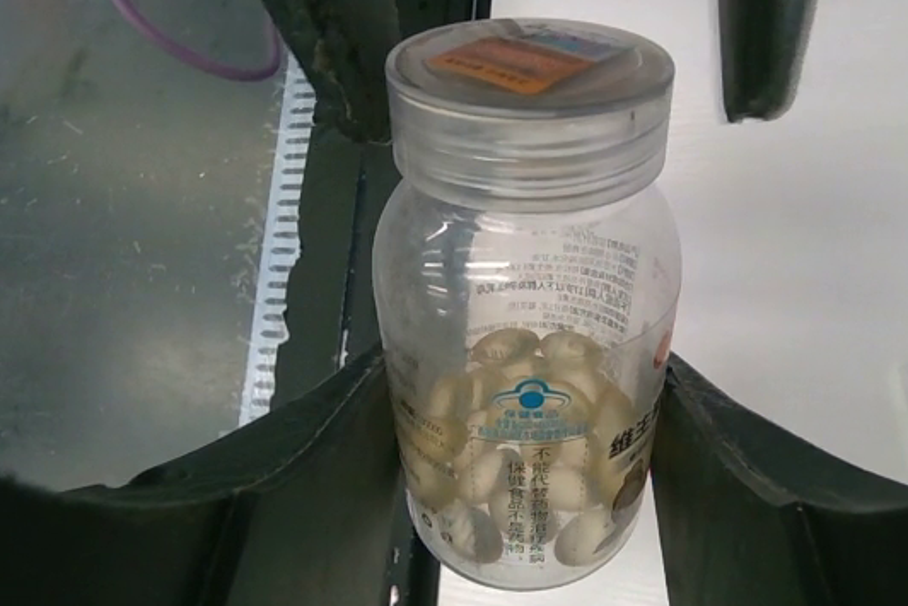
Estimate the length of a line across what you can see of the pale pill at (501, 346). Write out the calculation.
Real size ≈ 1.0 cm
Edges: (471, 357), (536, 335)
Apparent size = √((536 - 471)² + (357 - 335)²) = 69 px
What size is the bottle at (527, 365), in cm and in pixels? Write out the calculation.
Real size ≈ 9.8 cm
Edges: (527, 21), (527, 589)
Apparent size = 589 - 21 = 568 px
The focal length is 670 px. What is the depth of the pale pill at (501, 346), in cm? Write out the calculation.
Distance = focal length · real size / apparent size = 670 · 1.0 / 69 = 9.7 cm
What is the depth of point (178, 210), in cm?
46.6
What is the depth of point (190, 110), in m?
0.48
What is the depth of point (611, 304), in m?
0.10
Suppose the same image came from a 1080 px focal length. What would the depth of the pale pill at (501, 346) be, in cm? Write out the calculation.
Distance = focal length · real size / apparent size = 1080 · 1.0 / 69 = 15.7 cm
